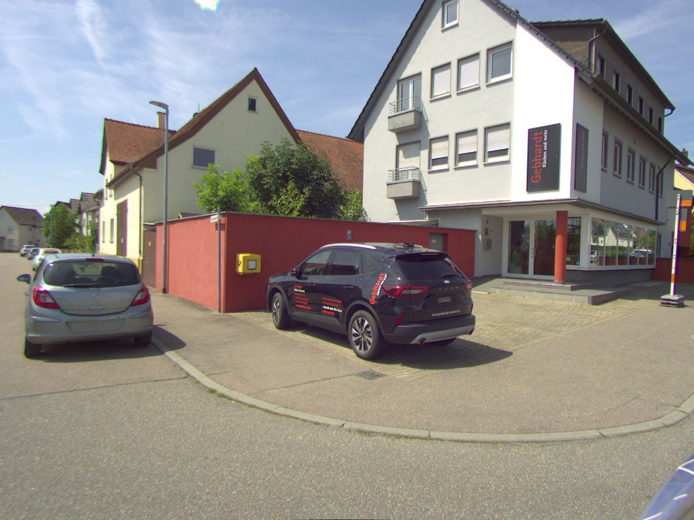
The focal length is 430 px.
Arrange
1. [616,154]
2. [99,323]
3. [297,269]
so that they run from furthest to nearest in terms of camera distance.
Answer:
[616,154] → [297,269] → [99,323]

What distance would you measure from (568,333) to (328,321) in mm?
4686

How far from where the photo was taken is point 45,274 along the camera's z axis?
6088 mm

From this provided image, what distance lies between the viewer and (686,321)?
9.70 m

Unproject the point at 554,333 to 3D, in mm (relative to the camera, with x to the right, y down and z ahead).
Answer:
(3984, 1365, 8318)

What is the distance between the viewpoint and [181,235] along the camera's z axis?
1356 centimetres

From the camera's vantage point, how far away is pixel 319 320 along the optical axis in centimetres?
726

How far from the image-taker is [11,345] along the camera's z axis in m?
6.80

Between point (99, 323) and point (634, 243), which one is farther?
point (634, 243)

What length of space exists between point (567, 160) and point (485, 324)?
7.49 meters

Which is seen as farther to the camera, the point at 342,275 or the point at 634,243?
the point at 634,243

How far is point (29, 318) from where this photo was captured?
19.5 feet

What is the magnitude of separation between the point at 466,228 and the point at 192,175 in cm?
1264

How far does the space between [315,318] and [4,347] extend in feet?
15.9

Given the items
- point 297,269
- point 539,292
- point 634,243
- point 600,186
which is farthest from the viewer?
point 634,243

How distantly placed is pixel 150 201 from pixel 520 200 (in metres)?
15.3

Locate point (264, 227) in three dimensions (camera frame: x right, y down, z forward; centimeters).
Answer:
(-210, -79, 1096)

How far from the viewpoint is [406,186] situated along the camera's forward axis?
1774 centimetres

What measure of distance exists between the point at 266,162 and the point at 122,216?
42.9 ft

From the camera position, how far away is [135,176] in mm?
20029

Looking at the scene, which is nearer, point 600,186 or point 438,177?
point 600,186

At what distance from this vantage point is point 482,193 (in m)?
15.8

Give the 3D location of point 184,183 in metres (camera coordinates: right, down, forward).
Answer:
(-7.53, -3.42, 19.81)
